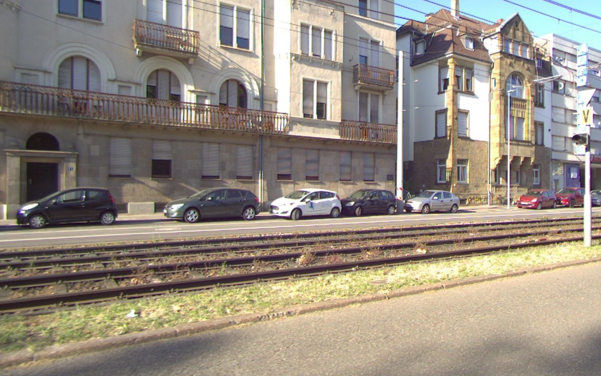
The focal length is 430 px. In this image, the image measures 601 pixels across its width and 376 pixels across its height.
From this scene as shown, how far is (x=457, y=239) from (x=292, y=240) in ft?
14.6

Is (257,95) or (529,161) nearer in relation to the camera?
(257,95)

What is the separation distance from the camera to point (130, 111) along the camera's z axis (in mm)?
22027

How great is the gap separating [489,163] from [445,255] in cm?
2977

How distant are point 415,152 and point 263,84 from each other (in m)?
16.9

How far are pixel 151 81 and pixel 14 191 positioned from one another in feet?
26.0

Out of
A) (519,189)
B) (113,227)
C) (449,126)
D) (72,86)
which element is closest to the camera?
(113,227)

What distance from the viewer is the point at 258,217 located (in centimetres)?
2062

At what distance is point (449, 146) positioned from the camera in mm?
33680

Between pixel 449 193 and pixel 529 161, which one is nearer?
pixel 449 193

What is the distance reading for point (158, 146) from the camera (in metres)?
23.1

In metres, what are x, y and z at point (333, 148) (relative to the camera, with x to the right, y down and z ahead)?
(2.18, -2.50, 28.18)

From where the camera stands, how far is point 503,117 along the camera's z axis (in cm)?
3572

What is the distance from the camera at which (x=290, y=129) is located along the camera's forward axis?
25778 millimetres

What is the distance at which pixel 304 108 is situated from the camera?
26.4 metres

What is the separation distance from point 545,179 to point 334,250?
3911 centimetres

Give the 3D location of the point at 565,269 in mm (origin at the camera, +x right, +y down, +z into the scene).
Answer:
(4590, 1358, 7112)

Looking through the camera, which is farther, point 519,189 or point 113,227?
point 519,189

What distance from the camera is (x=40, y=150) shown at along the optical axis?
2020 cm

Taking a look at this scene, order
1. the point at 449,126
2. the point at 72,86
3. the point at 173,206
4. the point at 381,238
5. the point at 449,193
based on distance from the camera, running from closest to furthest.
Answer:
the point at 381,238
the point at 173,206
the point at 72,86
the point at 449,193
the point at 449,126

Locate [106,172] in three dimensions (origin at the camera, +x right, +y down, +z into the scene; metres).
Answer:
(-9.47, -0.72, 21.83)

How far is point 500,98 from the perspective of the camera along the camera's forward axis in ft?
116

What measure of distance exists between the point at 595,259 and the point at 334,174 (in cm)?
2073
